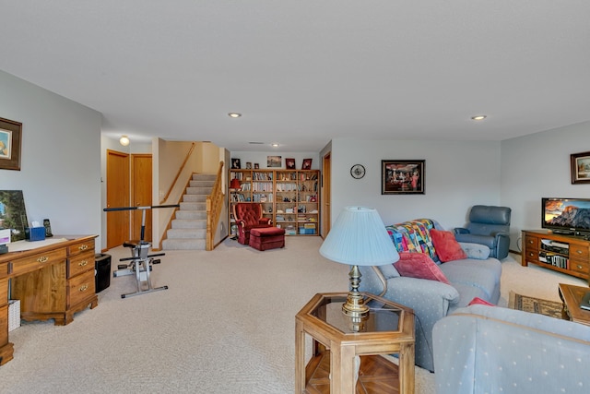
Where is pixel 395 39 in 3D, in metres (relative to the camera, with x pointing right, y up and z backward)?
(0.66, 1.04, -1.78)

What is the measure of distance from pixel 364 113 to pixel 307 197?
13.5 feet

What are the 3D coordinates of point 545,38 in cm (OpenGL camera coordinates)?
(164, 104, -176)

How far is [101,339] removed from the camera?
2.24 meters

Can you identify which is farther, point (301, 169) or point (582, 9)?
point (301, 169)

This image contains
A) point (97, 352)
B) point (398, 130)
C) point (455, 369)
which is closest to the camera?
point (455, 369)

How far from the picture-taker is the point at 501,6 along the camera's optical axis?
1460mm

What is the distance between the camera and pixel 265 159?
24.4 ft

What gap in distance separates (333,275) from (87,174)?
3.46 metres

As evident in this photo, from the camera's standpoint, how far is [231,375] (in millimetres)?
1821

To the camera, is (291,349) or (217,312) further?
(217,312)

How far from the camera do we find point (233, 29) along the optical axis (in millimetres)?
1678

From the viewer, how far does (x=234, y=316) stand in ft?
8.67

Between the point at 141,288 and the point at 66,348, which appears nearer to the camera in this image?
the point at 66,348

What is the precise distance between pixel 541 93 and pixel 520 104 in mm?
366

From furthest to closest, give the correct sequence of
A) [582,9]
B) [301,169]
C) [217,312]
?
[301,169], [217,312], [582,9]

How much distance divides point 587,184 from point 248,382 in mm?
5385

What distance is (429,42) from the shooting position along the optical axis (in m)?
1.82

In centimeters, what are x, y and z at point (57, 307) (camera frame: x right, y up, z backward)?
(-217, -101, -246)

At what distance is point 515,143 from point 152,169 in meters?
7.27

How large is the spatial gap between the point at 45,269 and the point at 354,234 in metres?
2.81

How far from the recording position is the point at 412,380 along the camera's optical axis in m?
1.31

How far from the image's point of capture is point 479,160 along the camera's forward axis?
18.2 feet
